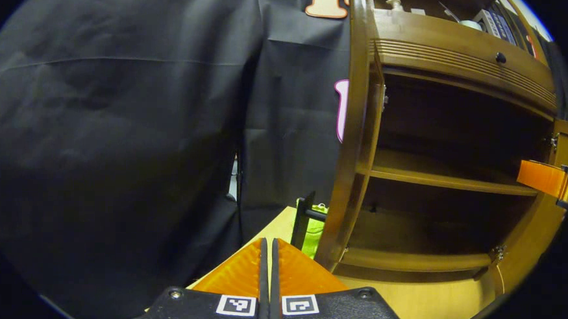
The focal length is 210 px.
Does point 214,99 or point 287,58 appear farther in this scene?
point 287,58

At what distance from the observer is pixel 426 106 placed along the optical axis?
515 millimetres

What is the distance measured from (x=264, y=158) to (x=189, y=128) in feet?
1.05

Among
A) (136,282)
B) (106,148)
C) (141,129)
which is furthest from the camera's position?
(136,282)

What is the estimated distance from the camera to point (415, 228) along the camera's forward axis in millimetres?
578

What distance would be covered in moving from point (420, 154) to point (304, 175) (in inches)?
16.72

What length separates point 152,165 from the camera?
382mm

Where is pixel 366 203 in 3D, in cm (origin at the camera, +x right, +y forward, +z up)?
(31.1, 72.6, -19.3)

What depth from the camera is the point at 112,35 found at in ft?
0.71

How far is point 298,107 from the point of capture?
0.68 meters

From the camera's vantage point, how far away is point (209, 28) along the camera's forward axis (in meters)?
0.40

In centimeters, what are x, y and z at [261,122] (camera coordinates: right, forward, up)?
(-7.3, 66.2, 13.8)

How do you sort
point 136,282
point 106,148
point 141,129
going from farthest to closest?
1. point 136,282
2. point 141,129
3. point 106,148

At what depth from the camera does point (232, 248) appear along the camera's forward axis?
0.75m

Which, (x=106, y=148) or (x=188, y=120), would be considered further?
(x=188, y=120)

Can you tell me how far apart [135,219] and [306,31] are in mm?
842

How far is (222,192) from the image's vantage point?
679 millimetres

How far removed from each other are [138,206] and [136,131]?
200 mm

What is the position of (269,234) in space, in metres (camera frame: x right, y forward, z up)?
(-0.045, 0.636, -0.278)

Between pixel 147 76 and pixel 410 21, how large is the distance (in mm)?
527

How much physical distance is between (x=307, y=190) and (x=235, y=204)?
0.28 metres

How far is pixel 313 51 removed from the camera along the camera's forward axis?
0.62 metres

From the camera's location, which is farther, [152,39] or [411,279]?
[411,279]
